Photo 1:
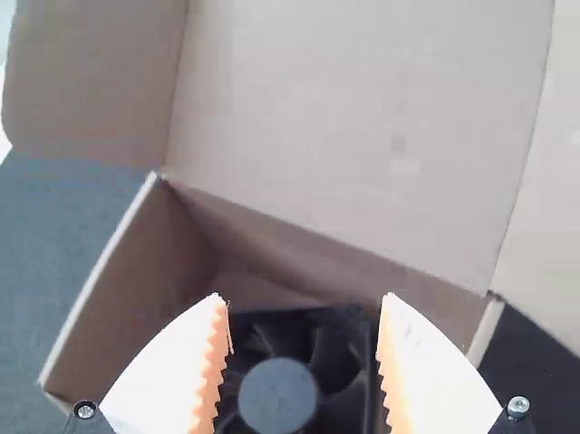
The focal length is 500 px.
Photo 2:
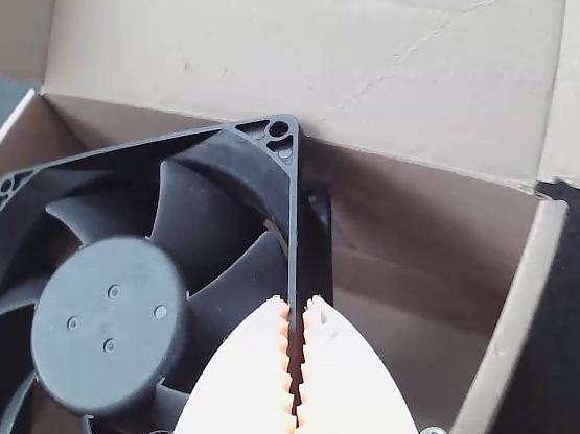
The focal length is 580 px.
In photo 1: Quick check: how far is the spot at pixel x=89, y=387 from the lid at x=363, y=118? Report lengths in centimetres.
19.8 cm
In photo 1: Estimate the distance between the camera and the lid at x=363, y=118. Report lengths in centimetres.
18.3 cm
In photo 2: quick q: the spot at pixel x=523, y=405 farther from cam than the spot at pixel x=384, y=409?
yes
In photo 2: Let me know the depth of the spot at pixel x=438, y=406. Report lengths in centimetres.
18.5 cm
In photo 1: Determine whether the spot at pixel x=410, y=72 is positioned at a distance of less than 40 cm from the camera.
yes
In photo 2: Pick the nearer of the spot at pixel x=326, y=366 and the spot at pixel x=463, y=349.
the spot at pixel x=326, y=366
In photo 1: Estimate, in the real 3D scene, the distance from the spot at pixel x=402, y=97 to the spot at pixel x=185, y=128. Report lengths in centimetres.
10.2 cm
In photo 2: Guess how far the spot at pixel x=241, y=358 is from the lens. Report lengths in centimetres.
12.2 cm
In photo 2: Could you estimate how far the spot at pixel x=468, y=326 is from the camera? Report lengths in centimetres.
19.3 cm
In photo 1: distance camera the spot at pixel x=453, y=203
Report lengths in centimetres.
17.4 cm
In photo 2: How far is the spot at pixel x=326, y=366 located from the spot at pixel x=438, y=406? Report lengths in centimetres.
8.5 cm
